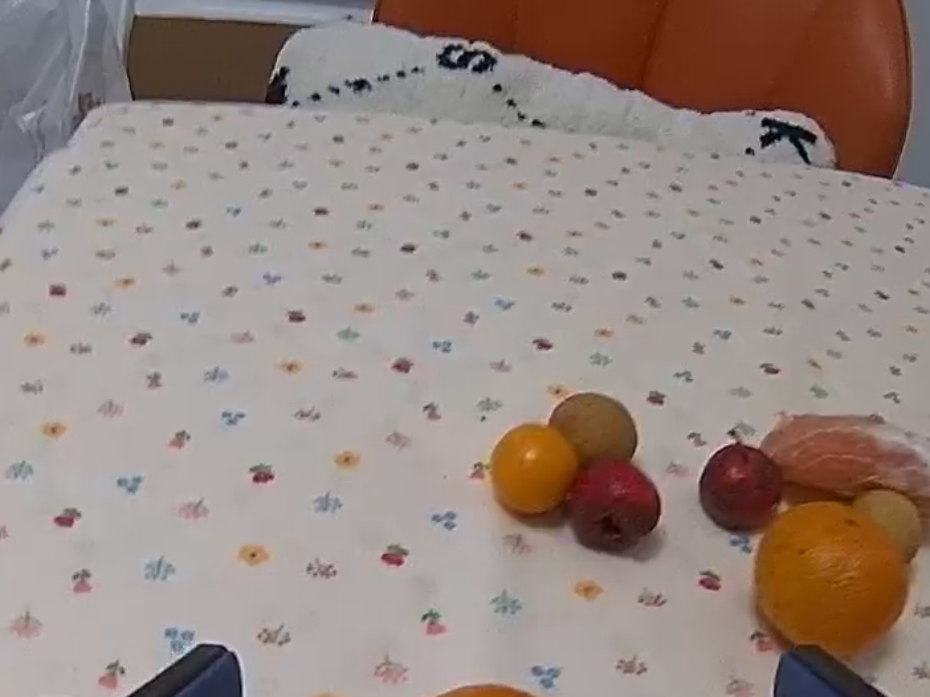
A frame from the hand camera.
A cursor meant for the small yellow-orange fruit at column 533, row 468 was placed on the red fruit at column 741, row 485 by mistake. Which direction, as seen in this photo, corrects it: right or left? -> Left
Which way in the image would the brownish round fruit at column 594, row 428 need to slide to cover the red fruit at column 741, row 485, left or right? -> Right
